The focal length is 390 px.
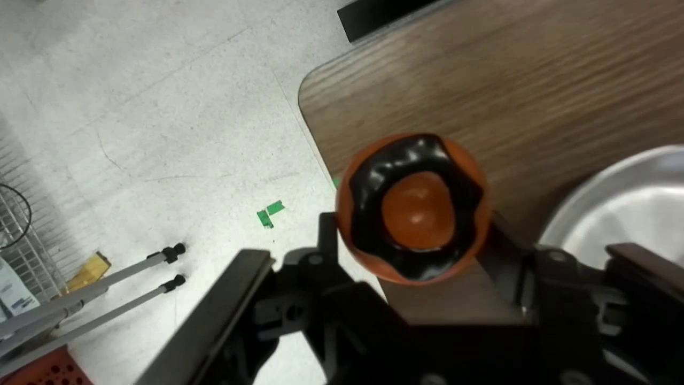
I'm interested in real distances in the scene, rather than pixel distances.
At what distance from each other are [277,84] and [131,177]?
460 mm

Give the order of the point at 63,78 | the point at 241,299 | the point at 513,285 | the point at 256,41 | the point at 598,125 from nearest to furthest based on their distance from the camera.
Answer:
1. the point at 241,299
2. the point at 513,285
3. the point at 598,125
4. the point at 256,41
5. the point at 63,78

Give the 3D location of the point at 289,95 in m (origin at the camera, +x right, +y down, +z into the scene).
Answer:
(-0.124, -0.228, 0.909)

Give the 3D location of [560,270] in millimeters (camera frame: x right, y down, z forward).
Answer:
(65, 23, 117)

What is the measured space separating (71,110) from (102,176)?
0.181 m

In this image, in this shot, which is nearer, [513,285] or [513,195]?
[513,285]

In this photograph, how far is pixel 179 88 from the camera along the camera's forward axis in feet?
3.107

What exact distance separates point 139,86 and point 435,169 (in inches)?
39.97

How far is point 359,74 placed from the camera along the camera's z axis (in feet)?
0.623

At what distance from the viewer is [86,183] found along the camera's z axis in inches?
40.76

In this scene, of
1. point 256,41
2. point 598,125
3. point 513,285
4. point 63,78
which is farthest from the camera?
point 63,78

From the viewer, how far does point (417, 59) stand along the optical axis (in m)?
0.186

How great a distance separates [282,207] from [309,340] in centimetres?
86.5

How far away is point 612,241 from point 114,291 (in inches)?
47.44

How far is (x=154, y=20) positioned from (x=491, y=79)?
96.9 centimetres

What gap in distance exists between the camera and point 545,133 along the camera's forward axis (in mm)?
191

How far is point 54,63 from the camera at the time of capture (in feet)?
3.224

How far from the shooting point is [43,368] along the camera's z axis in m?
1.085

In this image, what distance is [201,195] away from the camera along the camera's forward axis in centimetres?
99.9

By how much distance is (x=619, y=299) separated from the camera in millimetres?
112

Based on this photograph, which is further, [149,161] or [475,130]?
[149,161]

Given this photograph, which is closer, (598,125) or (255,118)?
(598,125)

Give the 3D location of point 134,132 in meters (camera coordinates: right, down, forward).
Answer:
(-0.524, -0.155, 0.988)
